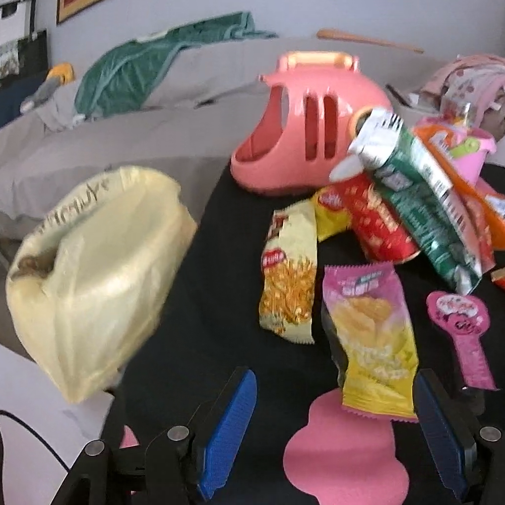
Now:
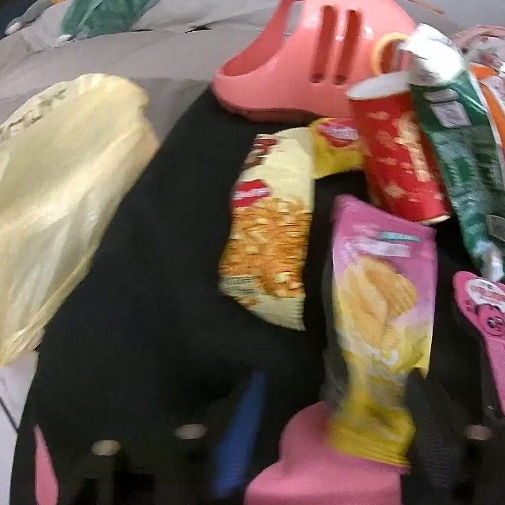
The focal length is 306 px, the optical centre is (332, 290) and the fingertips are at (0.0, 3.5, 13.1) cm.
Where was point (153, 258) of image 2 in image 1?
[209, 309]
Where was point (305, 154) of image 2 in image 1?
[308, 224]
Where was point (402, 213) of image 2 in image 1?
[385, 255]
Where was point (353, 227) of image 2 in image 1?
[337, 283]
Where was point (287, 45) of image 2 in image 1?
[283, 133]
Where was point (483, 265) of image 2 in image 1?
[456, 284]
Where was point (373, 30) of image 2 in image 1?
[348, 105]
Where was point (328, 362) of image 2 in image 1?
[336, 362]
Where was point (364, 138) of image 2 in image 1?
[347, 207]
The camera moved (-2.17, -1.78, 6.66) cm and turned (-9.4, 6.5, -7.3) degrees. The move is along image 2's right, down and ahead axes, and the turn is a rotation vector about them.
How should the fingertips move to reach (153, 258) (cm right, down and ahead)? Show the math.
In image 1: (209, 309)
Lens distortion: too large to triangulate
Estimated depth ~ 14.1 cm
Right of the camera ~ -9.5 cm
Down from the camera ~ -1.7 cm
From the fingertips = (right, down, depth) - fingertips = (-9.5, -1.7, 14.1) - (0.0, 3.5, 13.1) = (-9.5, -5.2, 1.0) cm
Between the fingers? no
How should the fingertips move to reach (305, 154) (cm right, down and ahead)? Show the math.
In image 1: (308, 224)
Lens distortion: too large to triangulate
Estimated depth ~ 18.8 cm
Right of the camera ~ -1.8 cm
Down from the camera ~ -9.0 cm
From the fingertips = (right, down, depth) - fingertips = (-1.8, -9.0, 18.8) - (0.0, 3.5, 13.1) = (-1.8, -12.5, 5.7) cm
Between the fingers? no
